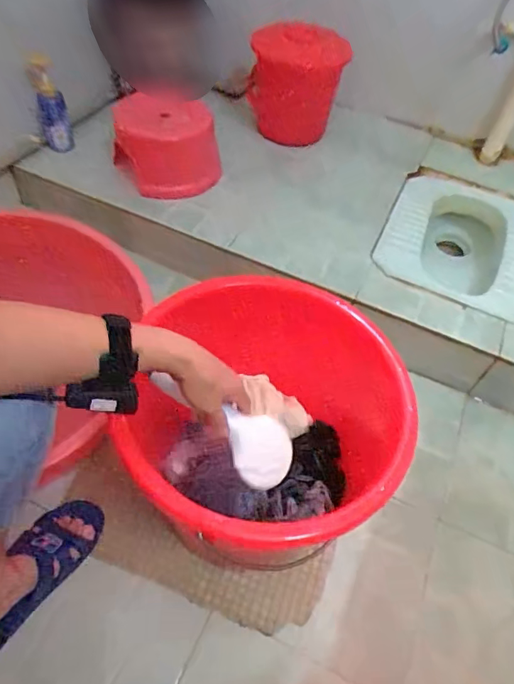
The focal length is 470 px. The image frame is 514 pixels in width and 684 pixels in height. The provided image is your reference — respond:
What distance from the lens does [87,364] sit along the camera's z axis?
0.435 meters

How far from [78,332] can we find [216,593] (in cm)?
50.4

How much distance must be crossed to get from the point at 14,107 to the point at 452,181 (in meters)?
1.072

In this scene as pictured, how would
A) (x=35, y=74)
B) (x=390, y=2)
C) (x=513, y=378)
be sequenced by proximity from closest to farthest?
(x=390, y=2) → (x=513, y=378) → (x=35, y=74)

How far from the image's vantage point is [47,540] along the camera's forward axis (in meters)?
0.700

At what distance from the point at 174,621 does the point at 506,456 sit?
2.099 feet

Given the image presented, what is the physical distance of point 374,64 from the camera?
1.008 m

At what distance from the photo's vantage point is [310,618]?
28.11 inches

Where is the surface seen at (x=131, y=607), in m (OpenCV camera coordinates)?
(-0.192, 0.405, 0.719)

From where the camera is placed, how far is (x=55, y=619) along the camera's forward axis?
706 millimetres

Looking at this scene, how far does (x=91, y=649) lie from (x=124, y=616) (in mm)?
60

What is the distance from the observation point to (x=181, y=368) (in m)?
0.458

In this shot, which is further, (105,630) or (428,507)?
(428,507)

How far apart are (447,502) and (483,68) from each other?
3.214ft

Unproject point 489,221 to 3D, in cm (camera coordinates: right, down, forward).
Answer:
(58.1, -30.3, 117.9)

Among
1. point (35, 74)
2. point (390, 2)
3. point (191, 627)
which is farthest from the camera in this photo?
point (35, 74)

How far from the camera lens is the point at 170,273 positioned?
114.9 cm

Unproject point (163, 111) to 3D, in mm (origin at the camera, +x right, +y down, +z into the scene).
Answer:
(-192, -476, 971)

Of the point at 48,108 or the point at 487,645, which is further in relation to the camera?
the point at 48,108

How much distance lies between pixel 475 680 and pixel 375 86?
117.1 cm

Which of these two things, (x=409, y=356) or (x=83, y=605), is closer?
(x=83, y=605)

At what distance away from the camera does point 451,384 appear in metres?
0.973

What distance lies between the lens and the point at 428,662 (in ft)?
2.272
